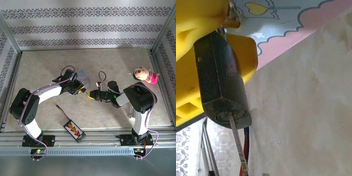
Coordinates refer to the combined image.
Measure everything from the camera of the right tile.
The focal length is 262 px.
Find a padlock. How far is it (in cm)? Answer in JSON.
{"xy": [219, 79], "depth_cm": 8.7}
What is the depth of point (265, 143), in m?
0.26
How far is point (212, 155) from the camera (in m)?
0.57
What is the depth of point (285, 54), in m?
0.22
